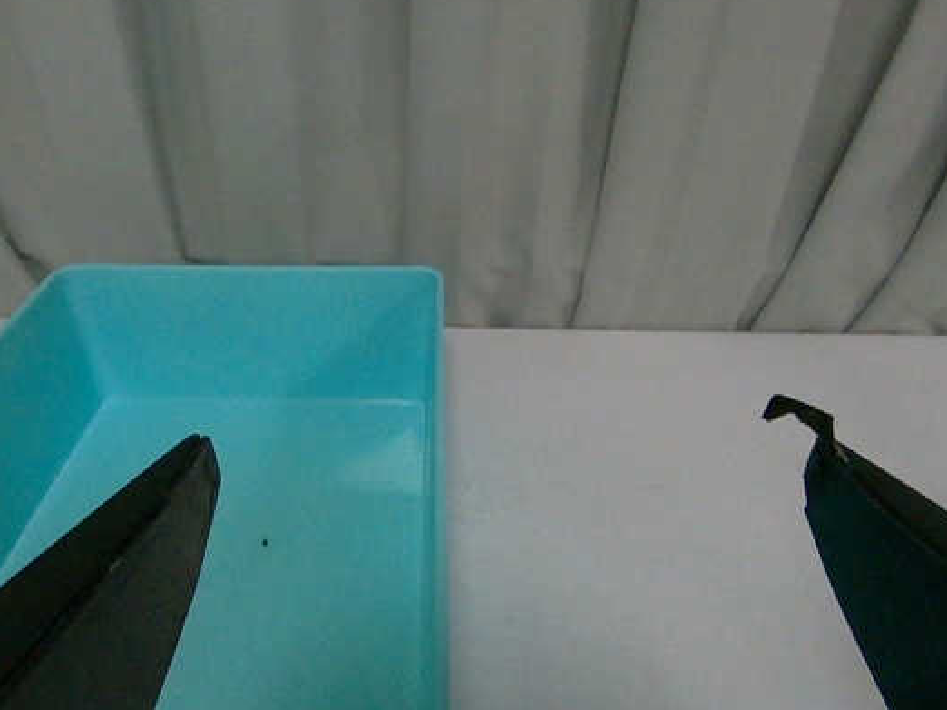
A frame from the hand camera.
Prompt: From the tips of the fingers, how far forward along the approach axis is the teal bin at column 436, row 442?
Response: 0.181 meters forward.

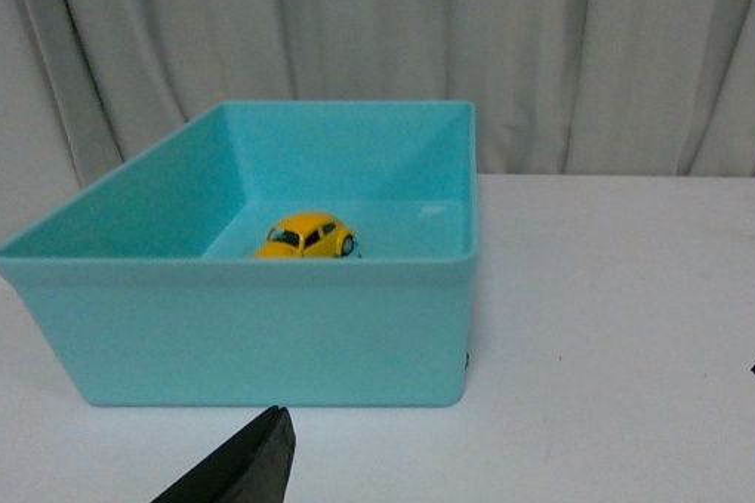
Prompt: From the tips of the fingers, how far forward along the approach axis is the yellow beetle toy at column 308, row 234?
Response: 0.367 meters forward.

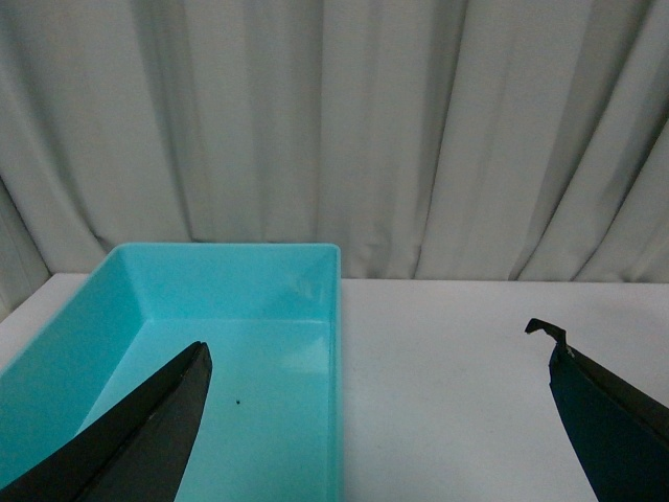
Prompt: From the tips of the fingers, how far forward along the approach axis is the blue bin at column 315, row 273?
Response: 0.317 meters forward.

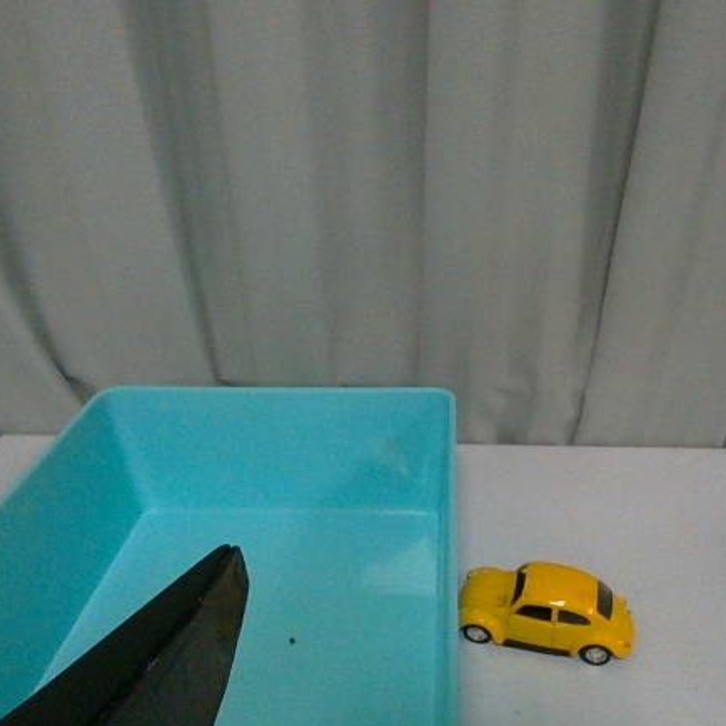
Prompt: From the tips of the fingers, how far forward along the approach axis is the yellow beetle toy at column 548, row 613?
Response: 0.193 meters forward.

